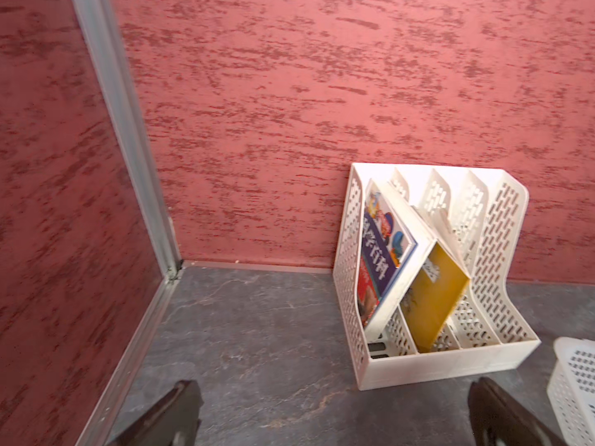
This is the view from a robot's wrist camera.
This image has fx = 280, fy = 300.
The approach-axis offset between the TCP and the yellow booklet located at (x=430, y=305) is 11.6 inches.
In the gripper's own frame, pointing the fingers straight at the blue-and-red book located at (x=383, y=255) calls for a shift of 3.2 inches right and 5.8 inches down.
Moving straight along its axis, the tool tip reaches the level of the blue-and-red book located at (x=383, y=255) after 13.1 inches.
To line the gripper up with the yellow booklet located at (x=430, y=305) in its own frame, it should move 6.2 inches right and 8.5 inches down.
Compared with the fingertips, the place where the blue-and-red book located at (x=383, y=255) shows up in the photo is higher.
